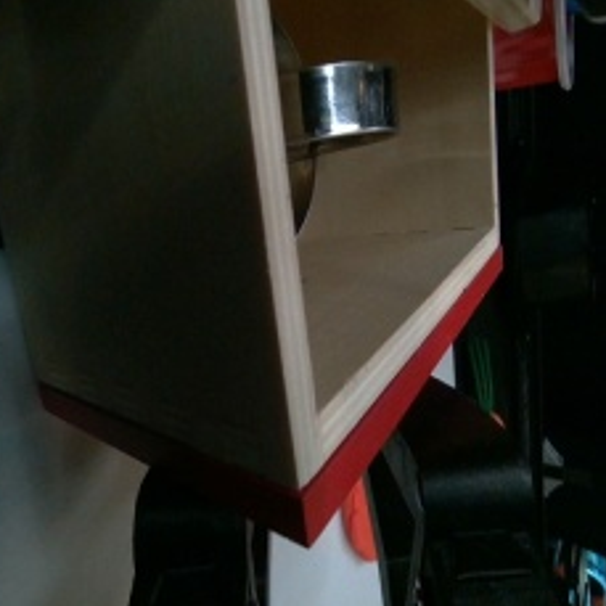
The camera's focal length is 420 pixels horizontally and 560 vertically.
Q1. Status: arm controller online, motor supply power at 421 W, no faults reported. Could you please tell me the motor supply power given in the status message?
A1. 421 W

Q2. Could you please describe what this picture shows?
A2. A close view of an open wooden box with a red edge along its base and a shiny round metal object inside, above black gripper parts and a white surface.

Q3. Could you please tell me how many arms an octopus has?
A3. Eight arms

Q4. Please report the distance between the lens and point x=146, y=191. I need it in centimeters.
A4. 6.4 cm

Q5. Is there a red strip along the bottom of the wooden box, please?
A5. Yes, there is a red strip along the bottom of the box.

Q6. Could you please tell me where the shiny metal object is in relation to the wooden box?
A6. The shiny metal object is inside the wooden box.

Q7. Report the depth value at the drawer at x=398, y=247. I need it in centimeters.
A7. 12.4 cm

